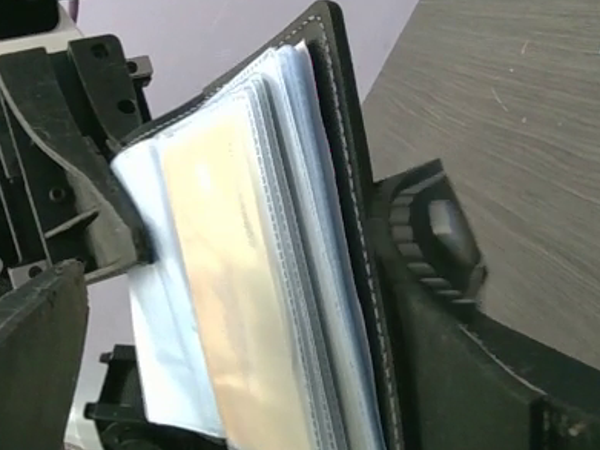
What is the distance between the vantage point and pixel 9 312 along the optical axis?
10.5 centimetres

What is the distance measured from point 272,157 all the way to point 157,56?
2.028 feet

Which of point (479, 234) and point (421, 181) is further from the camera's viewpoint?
point (479, 234)

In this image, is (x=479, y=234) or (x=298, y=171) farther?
(x=479, y=234)

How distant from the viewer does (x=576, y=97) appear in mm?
401

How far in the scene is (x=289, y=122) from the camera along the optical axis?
0.457ft

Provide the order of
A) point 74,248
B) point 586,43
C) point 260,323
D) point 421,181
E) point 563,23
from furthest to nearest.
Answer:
point 563,23
point 586,43
point 74,248
point 260,323
point 421,181

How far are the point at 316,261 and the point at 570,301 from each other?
239 mm

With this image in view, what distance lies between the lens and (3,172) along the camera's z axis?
0.271 meters

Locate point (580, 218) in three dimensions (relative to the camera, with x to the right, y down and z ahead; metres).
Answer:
(0.145, -0.003, 0.357)

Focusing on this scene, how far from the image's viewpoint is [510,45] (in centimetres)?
49.1

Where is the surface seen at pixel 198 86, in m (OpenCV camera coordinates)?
(-0.115, -0.155, 0.735)

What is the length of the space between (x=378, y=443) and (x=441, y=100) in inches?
17.78

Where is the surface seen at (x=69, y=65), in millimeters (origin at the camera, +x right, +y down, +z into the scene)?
(-98, -67, 272)

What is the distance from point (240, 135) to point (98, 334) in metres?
0.737

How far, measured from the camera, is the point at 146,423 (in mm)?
482

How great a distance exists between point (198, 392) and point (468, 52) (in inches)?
16.70

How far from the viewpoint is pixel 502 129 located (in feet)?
1.489

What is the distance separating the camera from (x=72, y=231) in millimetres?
253

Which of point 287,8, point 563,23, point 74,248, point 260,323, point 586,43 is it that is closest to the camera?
point 260,323

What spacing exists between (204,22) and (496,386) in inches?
27.03

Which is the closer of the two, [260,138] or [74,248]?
[260,138]

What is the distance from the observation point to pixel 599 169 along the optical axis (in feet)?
1.179
